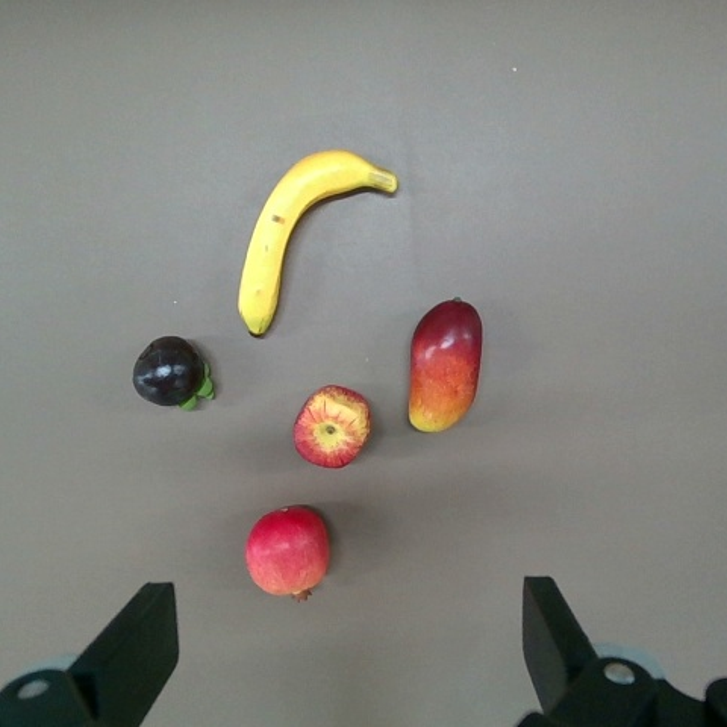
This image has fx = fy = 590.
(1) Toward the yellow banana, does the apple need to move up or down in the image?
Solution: up
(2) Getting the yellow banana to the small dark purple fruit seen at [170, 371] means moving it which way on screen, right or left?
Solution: left
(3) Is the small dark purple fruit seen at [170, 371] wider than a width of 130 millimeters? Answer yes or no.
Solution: no
